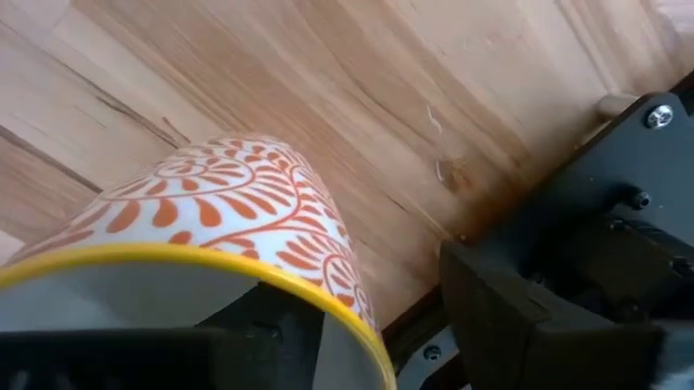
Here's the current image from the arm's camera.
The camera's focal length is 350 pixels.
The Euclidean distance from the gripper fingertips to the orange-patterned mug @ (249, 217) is 0.055m.
